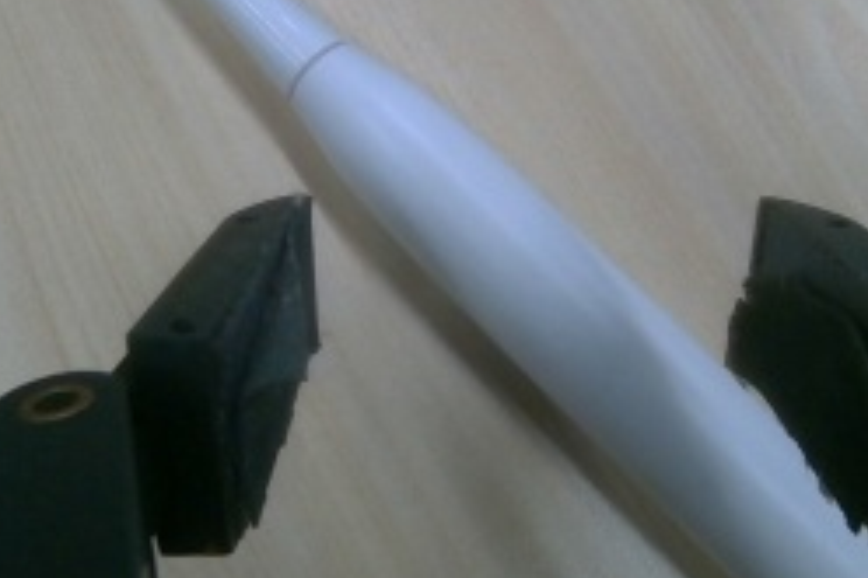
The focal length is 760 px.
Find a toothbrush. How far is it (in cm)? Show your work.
Position in the image: (603, 348)
Edges: (435, 274), (523, 183)
Span in the image = √((523 − 435)² + (274 − 183)²) = 127 px
Physical span ≈ 2.3 cm
Depth = focal length × physical span / span in the image = 760 × 2.3 / 127 = 13.8 cm
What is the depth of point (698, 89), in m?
0.174
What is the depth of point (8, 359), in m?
0.133
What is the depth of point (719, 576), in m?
0.141
